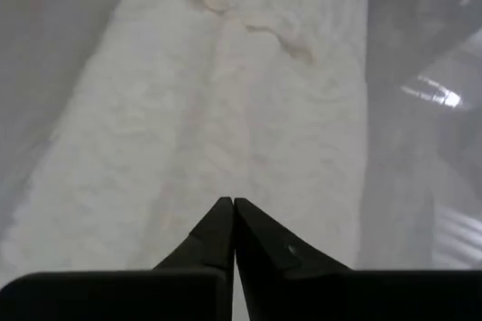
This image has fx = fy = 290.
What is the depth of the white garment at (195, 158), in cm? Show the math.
Physical size ~ 25.2 cm
Edges: (44, 158), (365, 158)
Apparent size = 365 - 44 = 321 px
Depth = focal length * physical size / apparent size = 290 * 25.2 / 321 = 22.8 cm
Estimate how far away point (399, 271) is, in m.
0.036
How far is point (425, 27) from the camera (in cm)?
33.6
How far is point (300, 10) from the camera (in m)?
0.303
